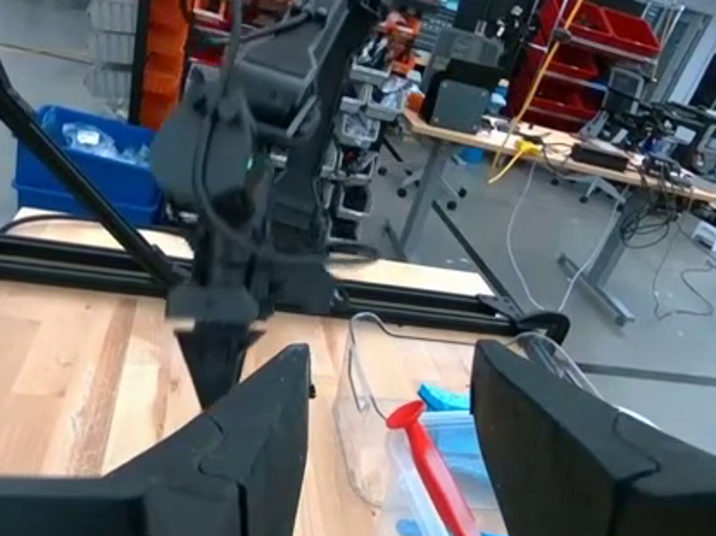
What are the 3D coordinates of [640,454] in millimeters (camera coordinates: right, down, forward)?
(32, 21, 64)

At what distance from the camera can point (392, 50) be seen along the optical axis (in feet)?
7.080

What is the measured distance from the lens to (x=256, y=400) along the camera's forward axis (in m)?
0.078

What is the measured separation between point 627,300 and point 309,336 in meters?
3.017

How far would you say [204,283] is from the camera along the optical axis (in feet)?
1.130

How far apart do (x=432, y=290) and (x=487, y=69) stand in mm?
1657

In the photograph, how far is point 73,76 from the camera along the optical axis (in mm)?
3733

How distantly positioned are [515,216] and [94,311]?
12.042 ft

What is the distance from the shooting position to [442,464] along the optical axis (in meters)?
0.379

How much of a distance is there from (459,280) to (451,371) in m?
0.248

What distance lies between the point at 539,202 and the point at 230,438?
463.9 centimetres

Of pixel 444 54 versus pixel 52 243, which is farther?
pixel 444 54

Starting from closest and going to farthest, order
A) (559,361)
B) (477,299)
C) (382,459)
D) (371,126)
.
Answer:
(382,459), (559,361), (477,299), (371,126)

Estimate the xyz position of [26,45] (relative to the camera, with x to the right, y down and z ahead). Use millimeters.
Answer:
(-2509, -1685, 4075)

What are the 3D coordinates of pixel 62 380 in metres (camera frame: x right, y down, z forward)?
(-0.286, 0.108, 0.524)

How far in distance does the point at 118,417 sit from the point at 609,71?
5.034 metres

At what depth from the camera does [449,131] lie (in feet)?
7.593

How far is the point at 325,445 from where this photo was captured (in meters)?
0.551

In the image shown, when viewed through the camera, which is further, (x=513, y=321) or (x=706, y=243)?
(x=706, y=243)

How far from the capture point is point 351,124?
2226 mm

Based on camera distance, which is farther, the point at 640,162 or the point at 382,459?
the point at 640,162

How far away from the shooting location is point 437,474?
372 mm

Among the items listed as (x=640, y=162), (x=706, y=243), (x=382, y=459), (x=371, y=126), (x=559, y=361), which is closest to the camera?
(x=382, y=459)
